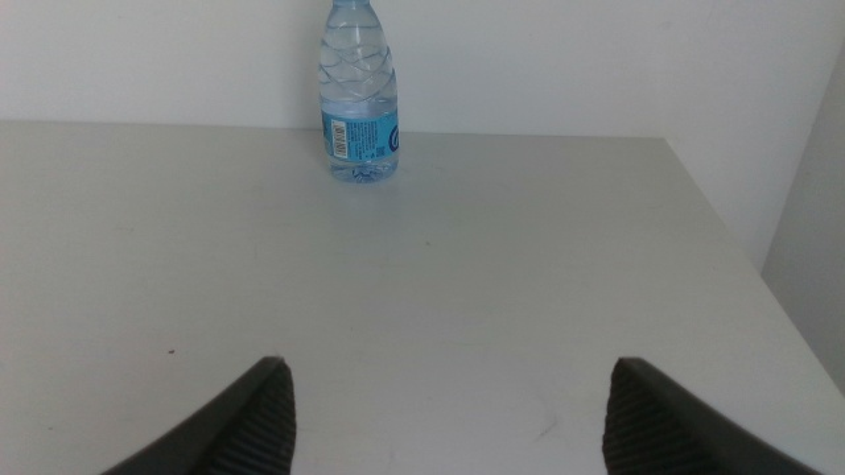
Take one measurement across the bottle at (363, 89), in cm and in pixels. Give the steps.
Actual span ≈ 6.2 cm
Opposite edges: (321, 93), (395, 87)
Apparent span = √((395 − 321)² + (93 − 87)²) = 74 px
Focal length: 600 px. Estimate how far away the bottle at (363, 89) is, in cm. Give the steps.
Depth = focal length × actual span / apparent span = 600 × 6.2 / 74 = 50.3 cm
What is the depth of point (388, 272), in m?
0.42
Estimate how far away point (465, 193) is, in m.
0.53
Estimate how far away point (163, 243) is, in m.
0.45
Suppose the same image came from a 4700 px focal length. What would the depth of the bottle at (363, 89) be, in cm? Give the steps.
Depth = focal length × actual span / apparent span = 4700 × 6.2 / 74 = 393.8 cm
